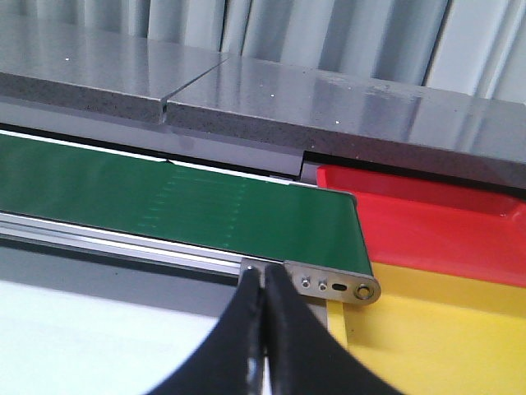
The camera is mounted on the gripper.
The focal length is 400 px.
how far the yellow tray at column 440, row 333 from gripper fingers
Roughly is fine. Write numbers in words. thirty-two centimetres
